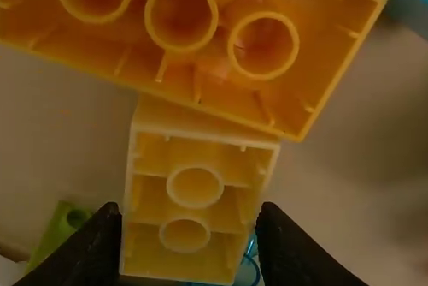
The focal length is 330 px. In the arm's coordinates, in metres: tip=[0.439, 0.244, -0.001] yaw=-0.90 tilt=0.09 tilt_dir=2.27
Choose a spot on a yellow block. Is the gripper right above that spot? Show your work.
Yellow block: at (193, 209)
Going straight down, the gripper lands at: (188, 221)
Offset right in the image ~ 0.002 m
Offset up in the image ~ 0.012 m
Image right, in the arm's axes = (cos(yaw), sin(yaw)) = (cos(-0.90), sin(-0.90)) = (0.622, -0.783)
Image up, in the arm's axes = (-sin(yaw), cos(yaw)) = (0.783, 0.622)
Move = offset right * image right + offset up * image up = 0.002 * (0.622, -0.783) + 0.012 * (0.783, 0.622) = (0.011, 0.006) m
New position = tip + move = (0.439, 0.244) + (0.011, 0.006) = (0.450, 0.250) m
Distance to move = sqrt(0.011**2 + 0.006**2) = 0.013 m
Lined up (within 0.02 m)? 0.013 < 0.02, so yes
